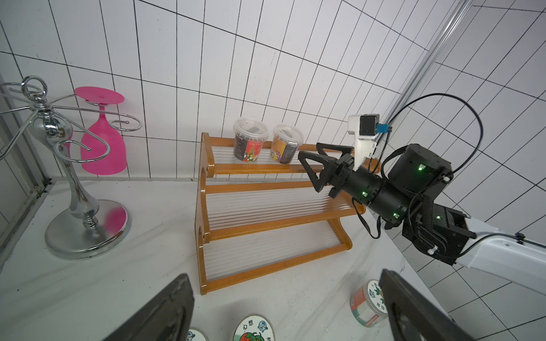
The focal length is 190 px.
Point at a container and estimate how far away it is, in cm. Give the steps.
Pixel: (251, 130)
Edges: (241, 160), (254, 120)
Size in pixels = √((254 − 241)² + (160 − 120)²) = 42 px
True size ≈ 8.0 cm
Distance = focal length × true size / size in pixels = 190 × 8.0 / 42 = 36.2 cm
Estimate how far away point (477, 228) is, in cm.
26.8
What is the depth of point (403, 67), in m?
0.759
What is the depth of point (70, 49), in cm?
37.0
